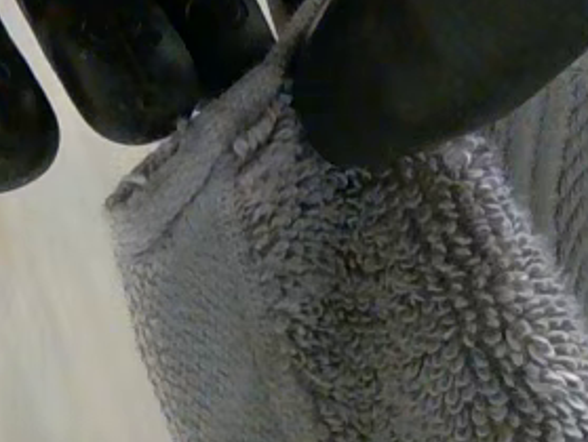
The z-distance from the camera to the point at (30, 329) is 0.513 metres.
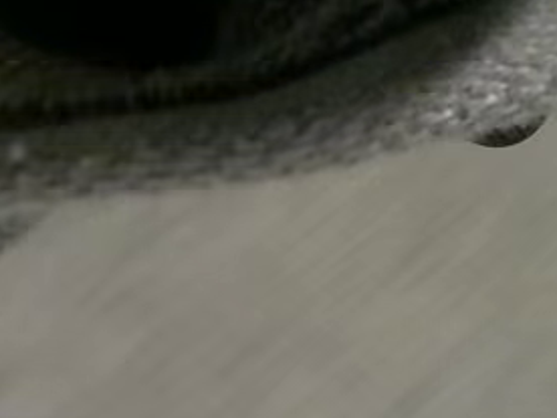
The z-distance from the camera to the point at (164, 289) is 0.566 metres.
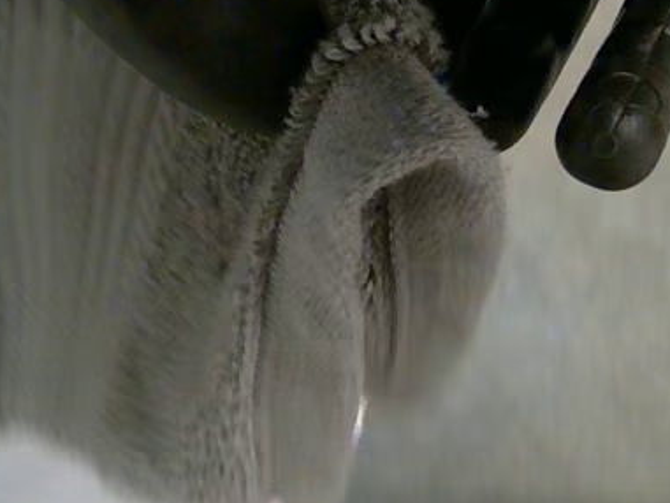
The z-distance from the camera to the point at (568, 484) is 0.795 metres.
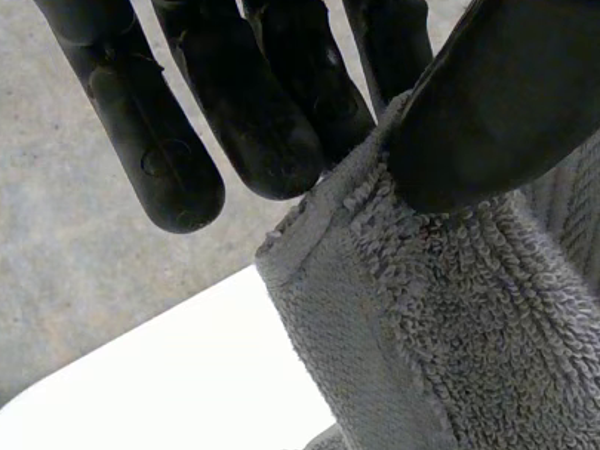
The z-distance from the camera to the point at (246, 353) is 0.462 metres.
